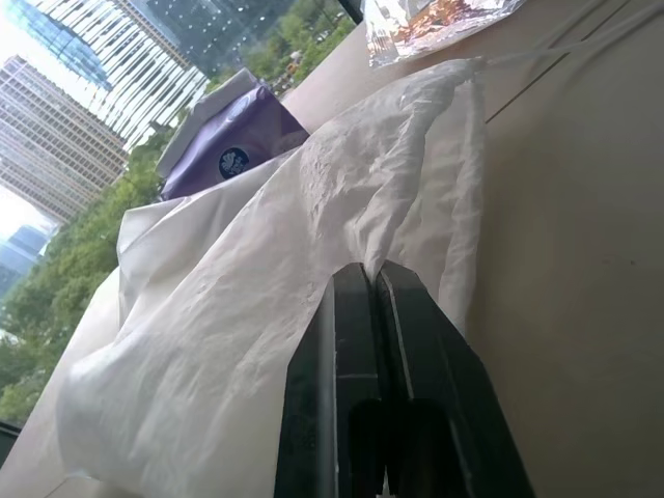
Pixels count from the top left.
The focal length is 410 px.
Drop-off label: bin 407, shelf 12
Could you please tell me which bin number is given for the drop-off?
Bin 407
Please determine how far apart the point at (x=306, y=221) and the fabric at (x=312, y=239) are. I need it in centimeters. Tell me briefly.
Just about 1.0 cm.
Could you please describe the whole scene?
A black two-jawed gripper is holding the edge of a thin, crumpled white bag-like item on a pale surface. A purple carton and a shiny silver foil item sit behind it. Through a window, green trees and tall city buildings are visible, all appearing tilted in the view.
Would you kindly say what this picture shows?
It shows a black gripper pinching a crumpled white bag-like item on a pale surface beside a window overlooking trees and tall buildings.
